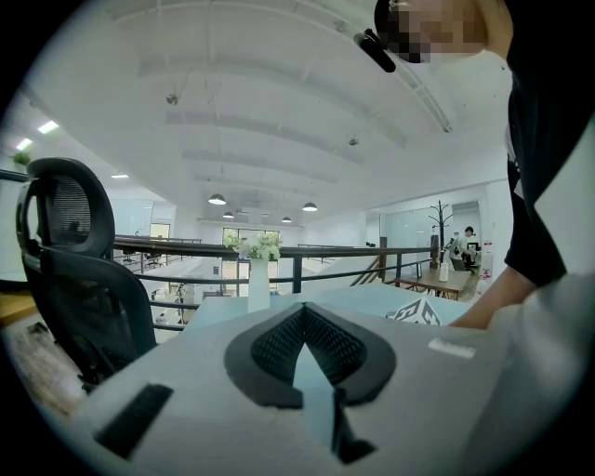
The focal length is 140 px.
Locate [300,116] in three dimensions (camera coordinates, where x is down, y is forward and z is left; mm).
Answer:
(-2554, 2496, 24)

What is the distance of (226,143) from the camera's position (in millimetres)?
3152

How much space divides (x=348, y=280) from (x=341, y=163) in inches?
138.88

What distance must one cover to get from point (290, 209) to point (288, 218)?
1.838 feet

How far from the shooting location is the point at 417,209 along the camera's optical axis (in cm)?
387.5

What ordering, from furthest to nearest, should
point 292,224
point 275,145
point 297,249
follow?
point 292,224 → point 275,145 → point 297,249

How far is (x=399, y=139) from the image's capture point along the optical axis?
2560 mm

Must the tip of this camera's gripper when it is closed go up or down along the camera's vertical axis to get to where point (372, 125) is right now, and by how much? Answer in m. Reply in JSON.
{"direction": "up", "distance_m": 2.355}

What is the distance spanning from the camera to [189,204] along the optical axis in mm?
4532

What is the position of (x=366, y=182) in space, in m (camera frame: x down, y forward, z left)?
(-1.620, 3.975, -2.010)

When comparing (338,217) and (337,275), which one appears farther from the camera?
(338,217)

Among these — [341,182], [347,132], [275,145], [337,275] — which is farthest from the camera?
[341,182]

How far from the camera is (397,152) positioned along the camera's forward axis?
116.25 inches

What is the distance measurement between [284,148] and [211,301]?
4.075 m

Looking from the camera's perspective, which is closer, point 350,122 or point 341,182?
point 350,122

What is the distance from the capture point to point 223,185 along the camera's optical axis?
4.859 metres

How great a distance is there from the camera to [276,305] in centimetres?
62.6

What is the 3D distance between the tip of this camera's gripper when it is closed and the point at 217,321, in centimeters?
52.6

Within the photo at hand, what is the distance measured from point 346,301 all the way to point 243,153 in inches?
179.37

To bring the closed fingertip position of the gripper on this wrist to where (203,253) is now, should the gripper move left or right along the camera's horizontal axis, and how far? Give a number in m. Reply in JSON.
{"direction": "left", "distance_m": 0.614}

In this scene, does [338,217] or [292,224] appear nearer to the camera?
[338,217]

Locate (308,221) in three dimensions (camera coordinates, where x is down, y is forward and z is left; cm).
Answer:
(-66.9, 707.1, -32.3)

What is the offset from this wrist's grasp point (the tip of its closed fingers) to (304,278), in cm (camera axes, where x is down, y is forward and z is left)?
(28.0, 93.2, -1.2)

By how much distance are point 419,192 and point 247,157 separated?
4.786 m

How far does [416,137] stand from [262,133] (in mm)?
3698

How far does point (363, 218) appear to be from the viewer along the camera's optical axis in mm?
4420

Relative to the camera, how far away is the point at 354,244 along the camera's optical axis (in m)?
4.494
